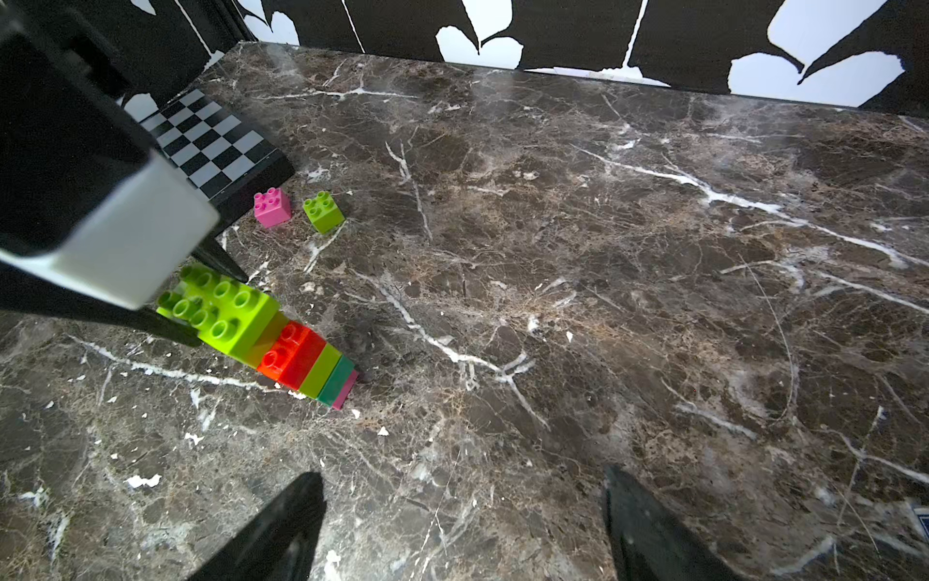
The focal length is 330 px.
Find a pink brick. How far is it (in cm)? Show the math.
Position in the image: (272, 205)
Endpoints: (266, 192), (278, 224)
Size in the image = √((278 - 266)² + (224 - 192)²) = 34 px
Actual size ≈ 3.7 cm
Depth = focal length · actual size / size in the image = 330 · 3.7 / 34 = 35.9 cm
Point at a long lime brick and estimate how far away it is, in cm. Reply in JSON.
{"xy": [226, 311], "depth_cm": 16.3}
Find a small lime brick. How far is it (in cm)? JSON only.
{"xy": [324, 211], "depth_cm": 35.0}
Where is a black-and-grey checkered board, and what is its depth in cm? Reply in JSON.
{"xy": [211, 145], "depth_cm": 42.6}
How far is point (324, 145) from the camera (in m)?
0.44
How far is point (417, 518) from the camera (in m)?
0.22
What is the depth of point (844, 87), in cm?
34.5
